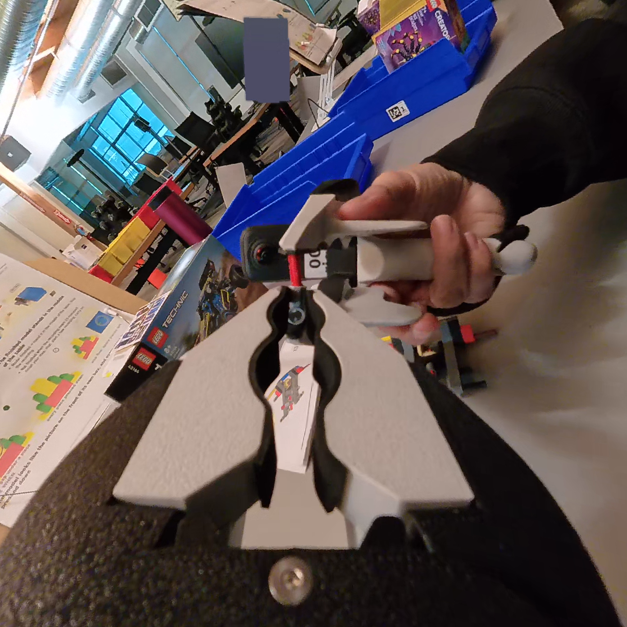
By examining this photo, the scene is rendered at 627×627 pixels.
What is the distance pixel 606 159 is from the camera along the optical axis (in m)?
0.263

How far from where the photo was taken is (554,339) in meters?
0.264

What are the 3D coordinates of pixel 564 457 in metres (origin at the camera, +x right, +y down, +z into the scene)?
(0.144, 0.085, 0.214)

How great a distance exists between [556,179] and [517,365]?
13.1 cm

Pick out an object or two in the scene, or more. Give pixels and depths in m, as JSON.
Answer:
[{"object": "lego box", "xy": [189, 311], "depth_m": 0.462}, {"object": "small grey connector", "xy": [296, 313], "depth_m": 0.133}, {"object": "open booklet", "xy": [293, 404], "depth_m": 0.366}, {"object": "red axle", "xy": [295, 273], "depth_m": 0.150}]

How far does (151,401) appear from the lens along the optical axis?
0.265ft

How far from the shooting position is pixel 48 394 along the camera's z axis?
0.433 m

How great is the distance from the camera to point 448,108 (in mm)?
698

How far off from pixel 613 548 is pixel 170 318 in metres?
0.428

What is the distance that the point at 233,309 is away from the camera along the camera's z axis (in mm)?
515

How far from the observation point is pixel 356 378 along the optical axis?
0.299ft

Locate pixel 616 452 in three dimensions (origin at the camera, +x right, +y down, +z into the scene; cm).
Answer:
(16.3, 7.7, 20.2)

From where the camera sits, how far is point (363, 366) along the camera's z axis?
95mm

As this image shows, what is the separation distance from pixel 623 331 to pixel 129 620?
0.296 m

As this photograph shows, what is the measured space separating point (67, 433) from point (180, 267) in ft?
0.831
